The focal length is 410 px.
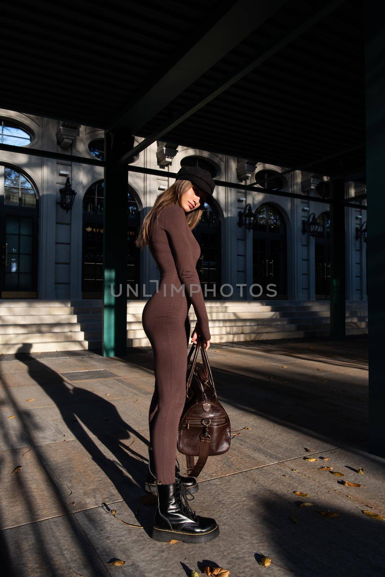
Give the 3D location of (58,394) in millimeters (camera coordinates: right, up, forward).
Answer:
(-1690, -1336, 5172)

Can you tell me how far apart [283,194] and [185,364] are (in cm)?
793

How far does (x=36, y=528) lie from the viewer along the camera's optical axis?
2.22 metres

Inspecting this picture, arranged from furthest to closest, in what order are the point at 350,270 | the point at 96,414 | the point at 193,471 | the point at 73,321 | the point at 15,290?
the point at 350,270 > the point at 15,290 > the point at 73,321 > the point at 96,414 > the point at 193,471

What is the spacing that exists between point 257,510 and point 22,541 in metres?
1.30

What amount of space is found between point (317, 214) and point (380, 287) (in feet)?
57.5

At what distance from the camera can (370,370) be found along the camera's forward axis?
345 centimetres

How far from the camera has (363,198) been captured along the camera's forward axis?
32.2ft

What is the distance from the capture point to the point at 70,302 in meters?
11.3

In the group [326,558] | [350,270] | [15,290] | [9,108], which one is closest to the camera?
[326,558]

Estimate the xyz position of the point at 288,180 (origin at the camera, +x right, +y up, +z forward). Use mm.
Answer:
(4449, 4964, 18953)

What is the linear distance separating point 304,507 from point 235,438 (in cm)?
124

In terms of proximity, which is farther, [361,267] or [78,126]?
[361,267]

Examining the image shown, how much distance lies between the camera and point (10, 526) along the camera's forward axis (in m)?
2.23

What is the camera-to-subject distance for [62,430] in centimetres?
385

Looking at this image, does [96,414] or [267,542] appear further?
[96,414]

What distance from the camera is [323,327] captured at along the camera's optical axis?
1329 cm

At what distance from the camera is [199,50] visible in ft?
17.2

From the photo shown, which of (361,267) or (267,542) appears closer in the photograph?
(267,542)

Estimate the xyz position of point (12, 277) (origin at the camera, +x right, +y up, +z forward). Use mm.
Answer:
(-5956, 363, 13562)

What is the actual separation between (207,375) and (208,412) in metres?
0.22

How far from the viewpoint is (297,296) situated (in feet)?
62.1

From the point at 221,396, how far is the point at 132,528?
3008mm
